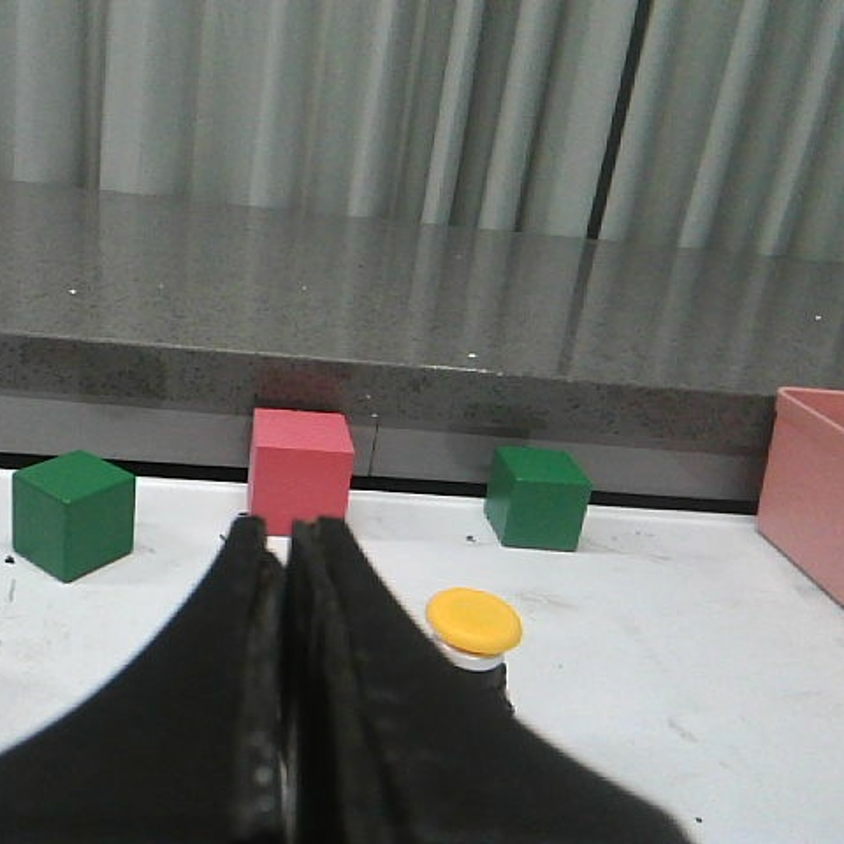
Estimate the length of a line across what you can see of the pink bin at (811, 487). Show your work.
Real size ≈ 12.3 cm
Edges: (808, 389), (808, 574)
Size in the image = 574 - 389 = 185 px
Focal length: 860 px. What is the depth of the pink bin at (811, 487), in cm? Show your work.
Distance from the camera = focal length * real size / size in the image = 860 * 12.3 / 185 = 57.2 cm
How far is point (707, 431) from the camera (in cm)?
60.3
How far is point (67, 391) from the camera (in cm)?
56.8
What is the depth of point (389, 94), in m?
1.13
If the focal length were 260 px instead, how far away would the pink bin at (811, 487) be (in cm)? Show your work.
Distance from the camera = focal length * real size / size in the image = 260 * 12.3 / 185 = 17.3 cm
